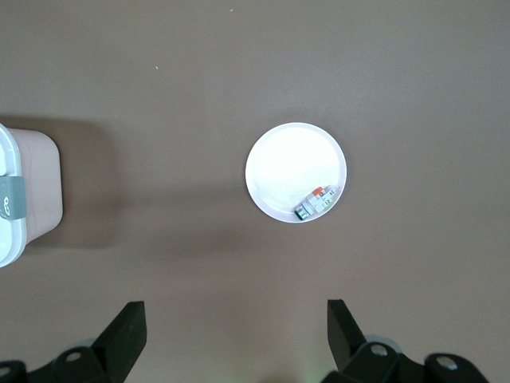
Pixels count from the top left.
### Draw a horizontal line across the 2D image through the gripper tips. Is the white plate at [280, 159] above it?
Yes.

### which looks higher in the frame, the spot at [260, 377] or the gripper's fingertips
The gripper's fingertips.

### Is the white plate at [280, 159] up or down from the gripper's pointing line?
Up.

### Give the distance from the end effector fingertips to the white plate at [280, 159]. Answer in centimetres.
43.4 cm.

